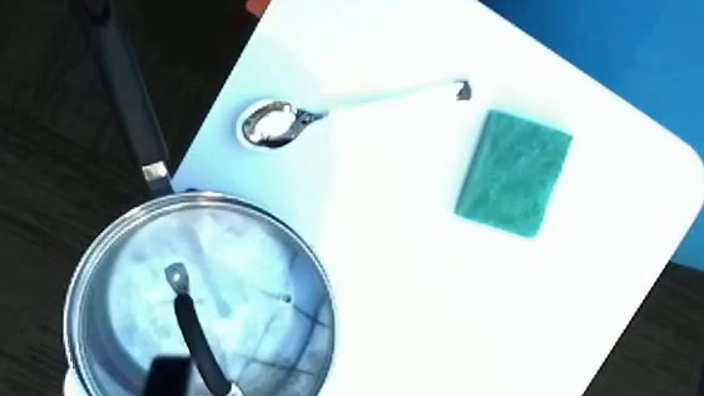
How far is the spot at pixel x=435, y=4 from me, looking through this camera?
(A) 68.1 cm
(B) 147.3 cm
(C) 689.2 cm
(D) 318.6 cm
(A)
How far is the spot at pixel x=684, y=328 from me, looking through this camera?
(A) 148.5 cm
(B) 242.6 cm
(A)
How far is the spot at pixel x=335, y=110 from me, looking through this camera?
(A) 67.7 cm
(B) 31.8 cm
(A)
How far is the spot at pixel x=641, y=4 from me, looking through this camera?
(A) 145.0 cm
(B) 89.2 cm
(B)
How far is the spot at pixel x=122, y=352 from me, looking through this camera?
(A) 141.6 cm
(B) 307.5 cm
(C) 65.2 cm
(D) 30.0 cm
(C)
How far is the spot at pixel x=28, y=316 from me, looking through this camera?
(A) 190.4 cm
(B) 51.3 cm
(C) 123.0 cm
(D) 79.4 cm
(C)
